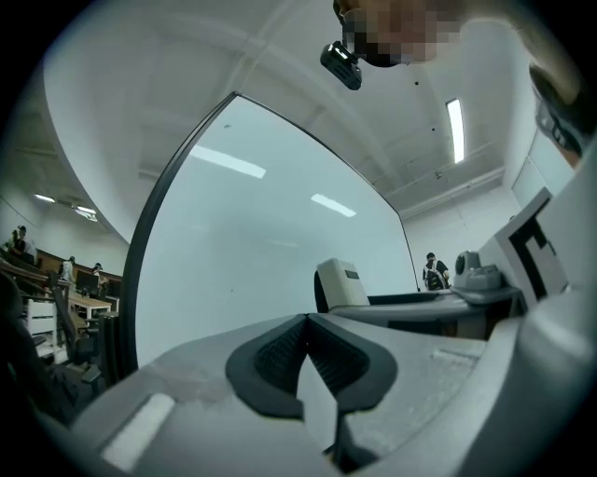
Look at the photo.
Where along the depth axis is the spot at (353, 229), counting from the camera? A rough figure will do.
=> About 46 cm
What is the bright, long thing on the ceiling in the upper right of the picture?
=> It is a long white ceiling light.
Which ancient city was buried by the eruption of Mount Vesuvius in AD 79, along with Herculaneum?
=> Pompeii
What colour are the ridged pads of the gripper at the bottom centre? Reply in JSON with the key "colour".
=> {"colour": "black"}
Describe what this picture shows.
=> A fisheye view from a gripper with black ridged fingers shows a large white panel with a dark frame in a white-walled room, with several people in the background.
